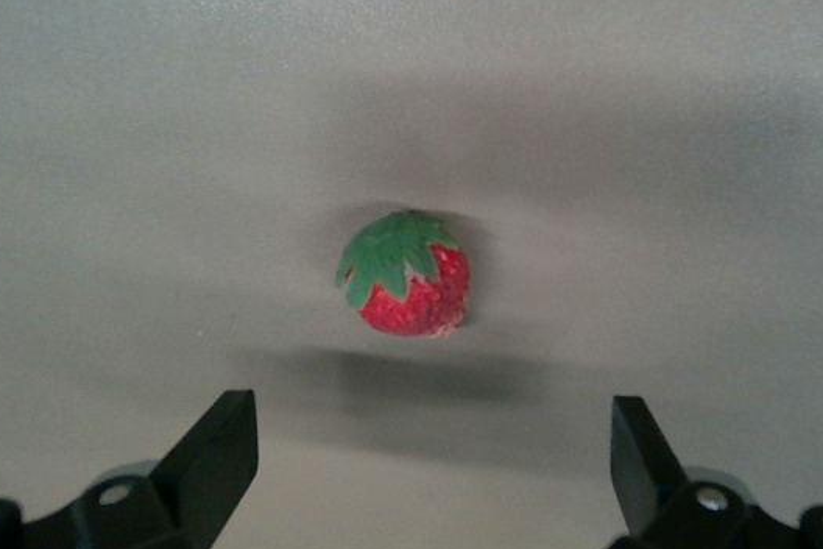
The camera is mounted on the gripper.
How far must the fingertips go to be at the strawberry? No need to be exact. Use a full sentence. The strawberry is located 5cm from the end effector's fingertips.
